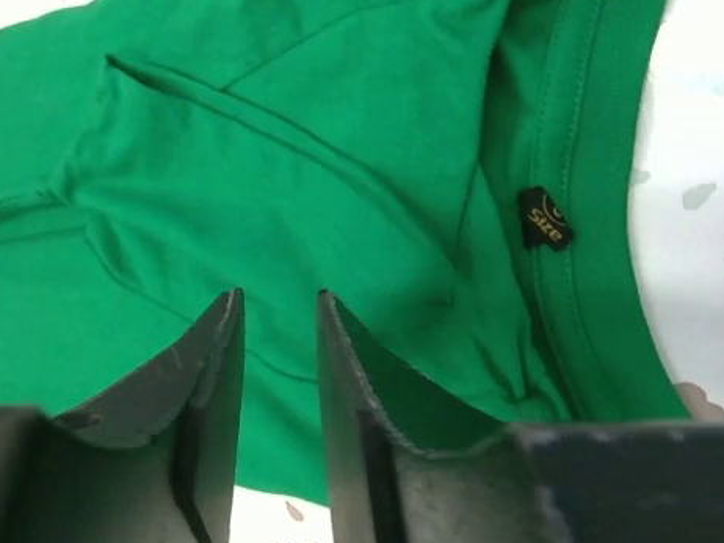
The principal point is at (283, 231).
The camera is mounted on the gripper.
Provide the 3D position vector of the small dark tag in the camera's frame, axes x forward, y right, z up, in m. 0.177, 0.075, 0.002
